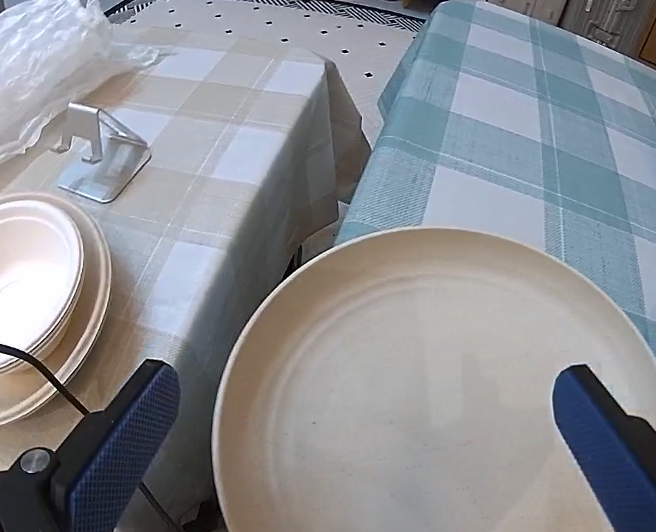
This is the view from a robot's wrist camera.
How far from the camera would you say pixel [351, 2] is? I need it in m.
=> 2.031 m.
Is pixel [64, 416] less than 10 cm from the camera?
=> Nope.
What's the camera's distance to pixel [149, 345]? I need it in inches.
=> 13.1 in.
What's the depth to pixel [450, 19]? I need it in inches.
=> 21.7 in.
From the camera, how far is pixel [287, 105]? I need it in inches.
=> 21.6 in.
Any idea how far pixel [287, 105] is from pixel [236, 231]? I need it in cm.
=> 22.0 cm.
